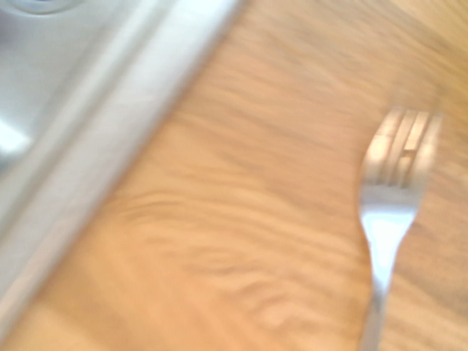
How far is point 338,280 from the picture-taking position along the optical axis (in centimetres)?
22.5

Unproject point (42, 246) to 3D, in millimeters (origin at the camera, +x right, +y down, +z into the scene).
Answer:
(-93, 36, 215)

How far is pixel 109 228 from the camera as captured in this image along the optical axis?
0.736ft

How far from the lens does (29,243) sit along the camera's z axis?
8.44 inches

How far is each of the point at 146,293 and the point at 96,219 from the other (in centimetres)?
4.5

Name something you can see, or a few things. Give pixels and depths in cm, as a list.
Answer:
- fork (391,212): 22.5 cm
- sink (109,132): 21.4 cm

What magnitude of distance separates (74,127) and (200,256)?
0.288 ft

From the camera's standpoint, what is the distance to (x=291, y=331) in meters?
0.226

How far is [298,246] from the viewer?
22.4 centimetres

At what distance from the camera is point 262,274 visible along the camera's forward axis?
0.225m

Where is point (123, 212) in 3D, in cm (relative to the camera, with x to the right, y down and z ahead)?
(-5.6, 2.1, 22.4)

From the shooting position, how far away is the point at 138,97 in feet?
0.701

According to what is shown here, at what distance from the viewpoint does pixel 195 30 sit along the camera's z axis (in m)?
0.214

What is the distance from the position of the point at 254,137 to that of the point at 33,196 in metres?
0.110
